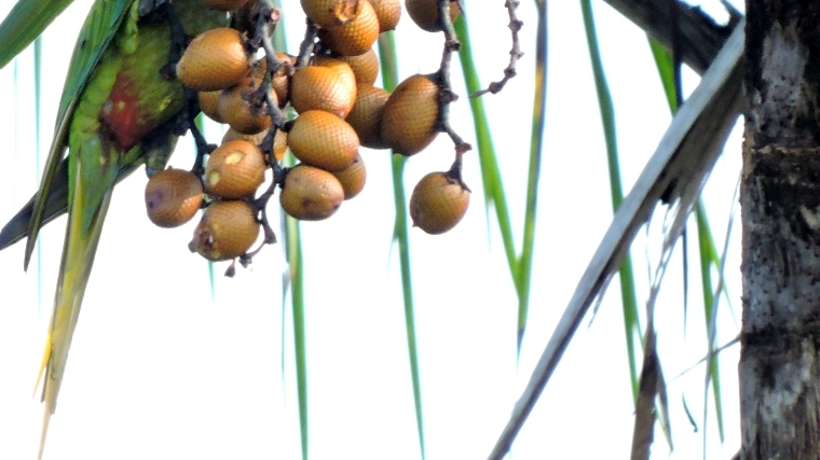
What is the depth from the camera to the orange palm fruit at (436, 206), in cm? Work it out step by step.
Edge pixels: (439, 171), (439, 234)
Actual size parallel to the image plane ≈ 4.3 cm
Size in the image = 234 − 171 = 63 px
Focal length ≈ 12710 px
Distance from the camera = focal length × actual size / size in the image = 12710 × 4.3 / 63 = 867.5 cm
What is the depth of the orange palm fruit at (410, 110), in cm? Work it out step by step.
Edge pixels: (412, 75), (412, 156)
Actual size parallel to the image plane ≈ 5.5 cm
Size in the image = 156 − 75 = 81 px
Distance from the camera = focal length × actual size / size in the image = 12710 × 5.5 / 81 = 863.0 cm
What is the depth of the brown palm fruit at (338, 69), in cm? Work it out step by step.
Edge pixels: (315, 57), (357, 90)
Actual size parallel to the image plane ≈ 3.6 cm
Size in the image = √((357 − 315)² + (90 − 57)²) = 53 px
Distance from the camera = focal length × actual size / size in the image = 12710 × 3.6 / 53 = 863.3 cm
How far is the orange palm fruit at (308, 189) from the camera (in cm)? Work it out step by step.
Edge pixels: (280, 192), (344, 192)
Actual size parallel to the image plane ≈ 4.3 cm
Size in the image = 344 − 280 = 64 px
Distance from the camera = focal length × actual size / size in the image = 12710 × 4.3 / 64 = 854.0 cm
